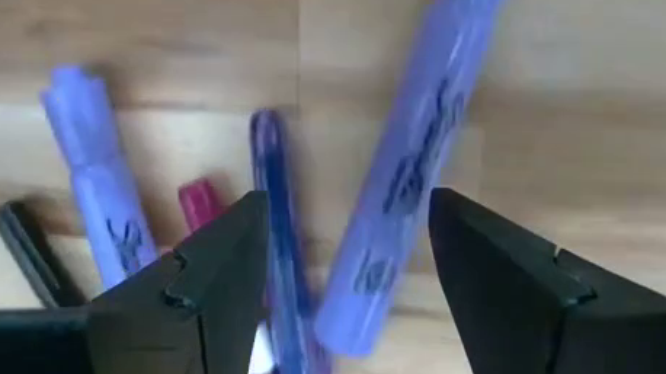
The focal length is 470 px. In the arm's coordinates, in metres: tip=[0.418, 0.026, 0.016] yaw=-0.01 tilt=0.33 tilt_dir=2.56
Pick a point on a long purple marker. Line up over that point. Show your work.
Long purple marker: pixel (418, 127)
Spot straight below the gripper: (363, 195)
Gap right in the image ≈ 0.013 m
Gap up in the image ≈ 0.017 m
Image right, in the arm's axes = (cos(yaw), sin(yaw)) = (cos(-0.01), sin(-0.01)) = (1.000, -0.010)
Image up, in the arm's axes = (-sin(yaw), cos(yaw)) = (0.010, 1.000)
Move = gap right × image right + gap up × image up = 0.013 × (1.000, -0.010) + 0.017 × (0.010, 1.000) = (0.013, 0.017) m
Goal = tip + move = (0.418, 0.026) + (0.013, 0.017) = (0.431, 0.043) m
Length of the move = √(0.013² + 0.017²) = 0.021 m
Lined up before moving (within 0.02 m)? 0.021 ≥ 0.02, so no
